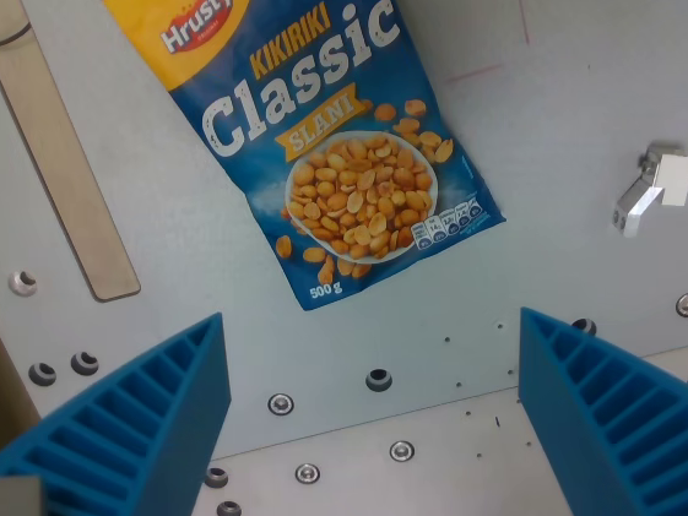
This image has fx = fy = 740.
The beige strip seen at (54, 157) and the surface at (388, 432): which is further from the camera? Farther: the surface at (388, 432)
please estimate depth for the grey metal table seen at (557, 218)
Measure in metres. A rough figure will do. It's about 0.47 m away.
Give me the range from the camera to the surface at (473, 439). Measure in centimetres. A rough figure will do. Somewhere near 53 cm.
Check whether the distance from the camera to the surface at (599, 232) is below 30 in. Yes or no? yes
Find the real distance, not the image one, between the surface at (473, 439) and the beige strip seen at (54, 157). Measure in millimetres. Roughly 333 mm in a straight line.
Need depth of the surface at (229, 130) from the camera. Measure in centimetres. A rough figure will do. Roughly 42 cm.
